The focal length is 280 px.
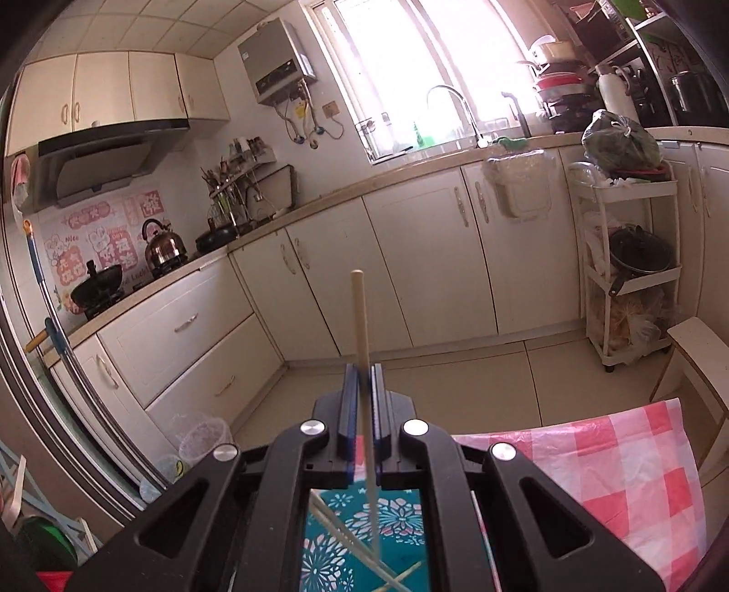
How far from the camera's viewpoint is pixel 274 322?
4.492 ft

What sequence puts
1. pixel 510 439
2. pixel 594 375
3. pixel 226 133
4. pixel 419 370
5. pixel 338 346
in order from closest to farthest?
1. pixel 510 439
2. pixel 594 375
3. pixel 419 370
4. pixel 338 346
5. pixel 226 133

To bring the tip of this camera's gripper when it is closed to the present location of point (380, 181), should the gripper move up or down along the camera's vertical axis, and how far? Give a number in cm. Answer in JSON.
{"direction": "up", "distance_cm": 46.9}

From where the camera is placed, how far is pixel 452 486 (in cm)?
5.5

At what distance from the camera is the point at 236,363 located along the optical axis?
1197 millimetres

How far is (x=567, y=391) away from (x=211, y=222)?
1.666 meters

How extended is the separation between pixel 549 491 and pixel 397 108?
63.95 inches

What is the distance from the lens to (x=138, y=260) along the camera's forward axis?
47.79 inches

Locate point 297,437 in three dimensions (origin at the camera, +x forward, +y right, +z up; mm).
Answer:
(74, -20, -39)

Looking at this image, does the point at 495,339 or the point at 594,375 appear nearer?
the point at 594,375

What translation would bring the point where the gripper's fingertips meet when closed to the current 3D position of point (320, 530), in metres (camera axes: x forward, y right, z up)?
(0.014, -0.031, -0.116)

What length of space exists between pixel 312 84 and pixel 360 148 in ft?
1.691

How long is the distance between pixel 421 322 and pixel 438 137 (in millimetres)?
962

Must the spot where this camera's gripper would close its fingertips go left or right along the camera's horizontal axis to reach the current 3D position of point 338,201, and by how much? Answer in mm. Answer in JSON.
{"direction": "left", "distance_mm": 95}

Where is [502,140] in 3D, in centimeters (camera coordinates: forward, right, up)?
(70.6, 44.4, 53.0)

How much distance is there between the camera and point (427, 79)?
1.099 meters

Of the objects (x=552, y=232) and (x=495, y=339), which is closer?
(x=552, y=232)

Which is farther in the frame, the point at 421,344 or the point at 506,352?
the point at 421,344

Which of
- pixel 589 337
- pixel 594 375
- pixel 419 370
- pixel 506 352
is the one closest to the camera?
pixel 594 375

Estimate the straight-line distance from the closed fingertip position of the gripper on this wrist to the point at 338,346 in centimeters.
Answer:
120.0

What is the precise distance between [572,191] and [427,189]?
1.672ft

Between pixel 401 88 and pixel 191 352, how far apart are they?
1.651 metres

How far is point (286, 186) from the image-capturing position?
1.495 meters

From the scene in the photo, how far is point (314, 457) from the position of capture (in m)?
0.072

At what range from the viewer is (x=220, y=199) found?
156.8cm

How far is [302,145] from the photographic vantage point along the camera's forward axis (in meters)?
1.419

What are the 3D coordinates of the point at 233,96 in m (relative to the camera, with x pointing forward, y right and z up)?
(1.353, -0.891, 1.423)
